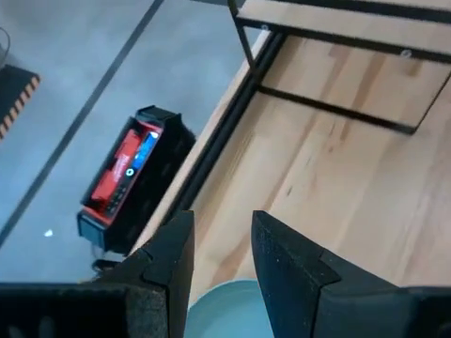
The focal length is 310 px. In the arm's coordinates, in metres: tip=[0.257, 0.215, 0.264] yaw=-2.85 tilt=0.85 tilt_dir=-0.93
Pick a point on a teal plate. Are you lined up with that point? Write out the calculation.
Teal plate: pixel (227, 314)
Where the gripper would land, going straight down: (299, 284)
Gap right in the image: about -0.084 m
Gap up in the image: about -0.030 m
Image right, in the arm's axes = (cos(yaw), sin(yaw)) = (cos(-2.85), sin(-2.85)) = (-0.958, -0.287)
Image up, in the arm's axes = (-sin(yaw), cos(yaw)) = (0.287, -0.958)
Move = gap right * image right + gap up * image up = -0.084 * (-0.958, -0.287) + (-0.030) * (0.287, -0.958) = (0.072, 0.053) m
Goal = tip + move = (0.257, 0.215) + (0.072, 0.053) = (0.329, 0.268) m
Length of the move = sqrt(0.072^2 + 0.053^2) = 0.089 m
Lined up (within 0.02 m)? 0.089 >= 0.02, so no
